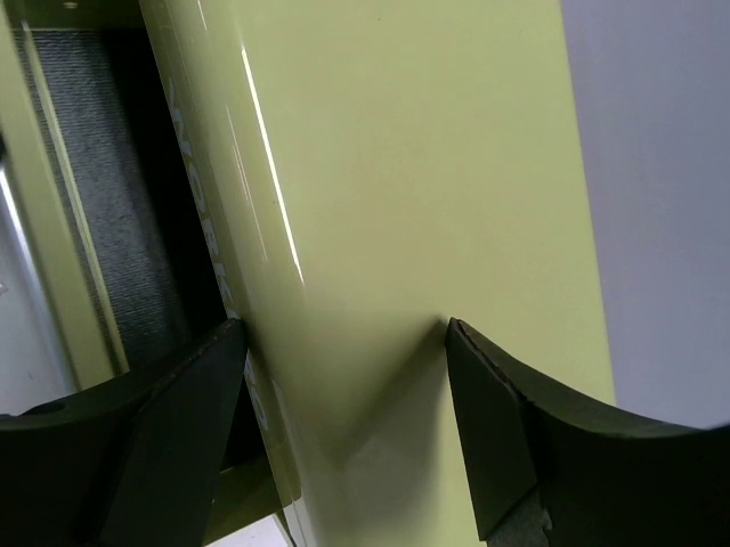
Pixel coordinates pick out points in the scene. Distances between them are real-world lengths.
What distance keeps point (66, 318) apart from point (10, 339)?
0.149 m

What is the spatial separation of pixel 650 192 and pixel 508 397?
0.337m

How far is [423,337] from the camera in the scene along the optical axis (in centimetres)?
14.5

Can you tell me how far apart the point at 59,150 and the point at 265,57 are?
13.1cm

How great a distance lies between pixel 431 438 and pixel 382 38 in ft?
0.418

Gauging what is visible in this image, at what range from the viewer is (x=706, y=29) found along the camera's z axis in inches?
11.45

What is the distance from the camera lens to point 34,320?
0.265 metres

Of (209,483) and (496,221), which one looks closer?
(209,483)

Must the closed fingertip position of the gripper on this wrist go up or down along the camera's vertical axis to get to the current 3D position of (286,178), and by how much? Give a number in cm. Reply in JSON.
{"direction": "up", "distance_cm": 4.5}

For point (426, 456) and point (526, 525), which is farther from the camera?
point (426, 456)

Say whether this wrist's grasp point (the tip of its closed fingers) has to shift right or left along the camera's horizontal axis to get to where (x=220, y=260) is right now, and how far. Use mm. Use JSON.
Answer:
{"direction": "left", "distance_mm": 42}

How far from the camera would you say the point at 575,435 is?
6.0 centimetres

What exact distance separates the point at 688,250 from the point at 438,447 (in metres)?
0.299

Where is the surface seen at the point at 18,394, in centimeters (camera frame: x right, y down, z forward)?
(-20.6, 6.8, 26.3)

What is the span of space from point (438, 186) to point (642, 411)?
15.11 inches

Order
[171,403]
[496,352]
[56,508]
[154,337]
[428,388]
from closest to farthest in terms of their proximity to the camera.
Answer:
[56,508] → [171,403] → [496,352] → [428,388] → [154,337]

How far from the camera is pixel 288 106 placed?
0.403 ft

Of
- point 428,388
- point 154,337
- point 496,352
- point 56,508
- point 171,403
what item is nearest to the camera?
point 56,508

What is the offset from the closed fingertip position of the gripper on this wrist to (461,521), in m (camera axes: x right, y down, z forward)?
(0.040, 0.068, 0.006)

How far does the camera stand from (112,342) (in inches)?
8.00

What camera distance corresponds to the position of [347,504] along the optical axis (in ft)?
0.448

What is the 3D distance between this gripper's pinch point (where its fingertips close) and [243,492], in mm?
126

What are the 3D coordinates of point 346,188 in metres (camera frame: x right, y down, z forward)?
(-0.006, -0.027, 0.131)

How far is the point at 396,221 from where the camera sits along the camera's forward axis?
0.139 metres

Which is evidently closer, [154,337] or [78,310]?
[78,310]

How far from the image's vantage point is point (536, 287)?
168 millimetres

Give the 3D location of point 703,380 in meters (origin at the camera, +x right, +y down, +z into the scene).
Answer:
(0.272, 0.080, 0.355)
